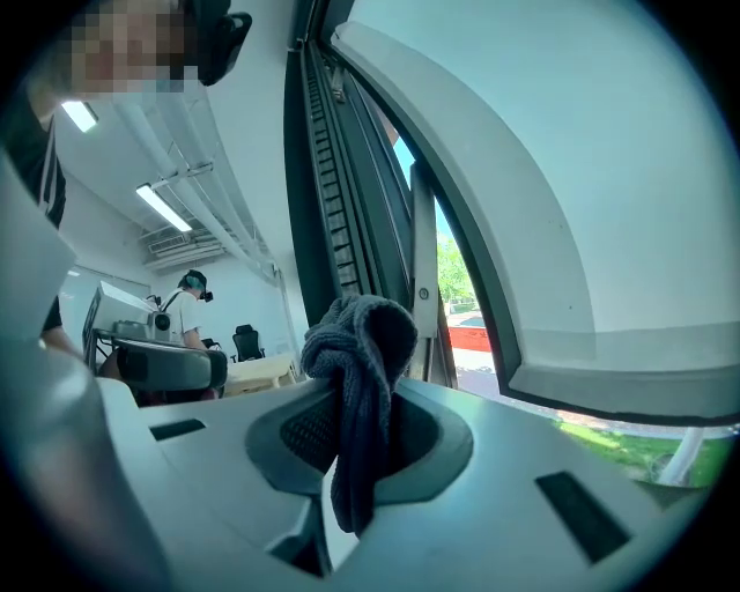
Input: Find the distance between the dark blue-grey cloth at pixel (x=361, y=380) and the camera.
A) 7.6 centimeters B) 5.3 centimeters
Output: A)
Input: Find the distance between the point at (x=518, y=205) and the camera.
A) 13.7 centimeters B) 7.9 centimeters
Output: A)
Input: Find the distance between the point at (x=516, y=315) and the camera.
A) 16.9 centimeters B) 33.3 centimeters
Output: A)
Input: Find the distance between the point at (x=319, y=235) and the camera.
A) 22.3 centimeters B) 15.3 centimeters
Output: B)
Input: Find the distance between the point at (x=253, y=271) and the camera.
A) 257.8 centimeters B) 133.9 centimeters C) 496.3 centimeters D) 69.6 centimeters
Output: A)
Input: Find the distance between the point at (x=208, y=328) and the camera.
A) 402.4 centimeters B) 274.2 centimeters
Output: B)
